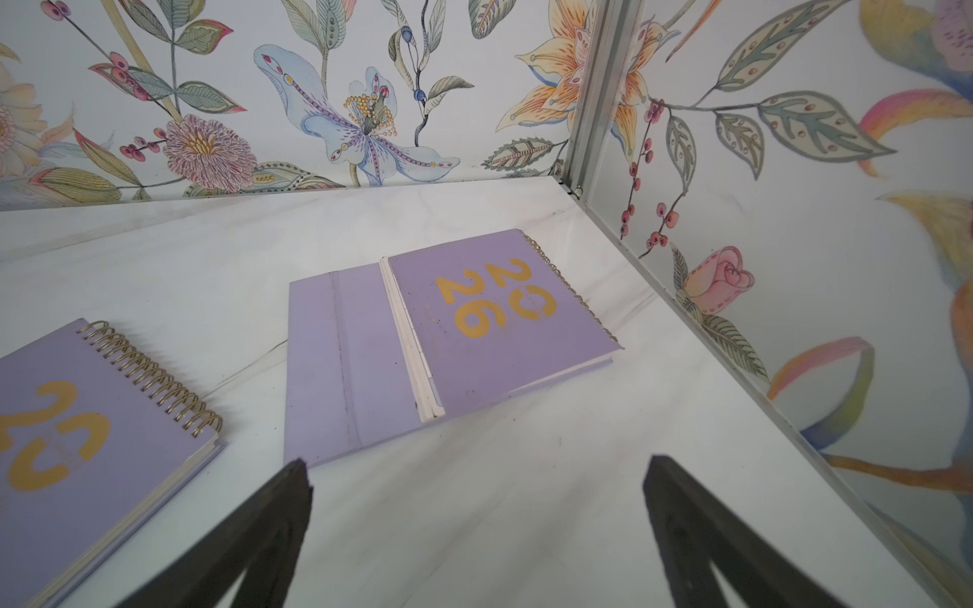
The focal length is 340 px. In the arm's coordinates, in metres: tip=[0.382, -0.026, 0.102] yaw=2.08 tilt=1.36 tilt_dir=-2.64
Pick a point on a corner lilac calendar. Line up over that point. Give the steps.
Corner lilac calendar: at (475, 337)
Where the gripper would land: (467, 584)
Gap right in the image ~ 0.001 m
Gap up in the image ~ 0.125 m
Image right, in the arm's axes = (cos(yaw), sin(yaw)) = (cos(2.08), sin(2.08)) = (-0.487, 0.873)
Image up, in the arm's axes = (-sin(yaw), cos(yaw)) = (-0.873, -0.487)
Move = gap right * image right + gap up * image up = 0.001 * (-0.487, 0.873) + 0.125 * (-0.873, -0.487) = (-0.110, -0.060) m
New position = tip + move = (0.382, -0.026) + (-0.110, -0.060) = (0.272, -0.086) m
Distance to move = sqrt((-0.110)**2 + (-0.060)**2) = 0.125 m
Lined up before moving (within 0.02 m)? 0.125 >= 0.02, so no
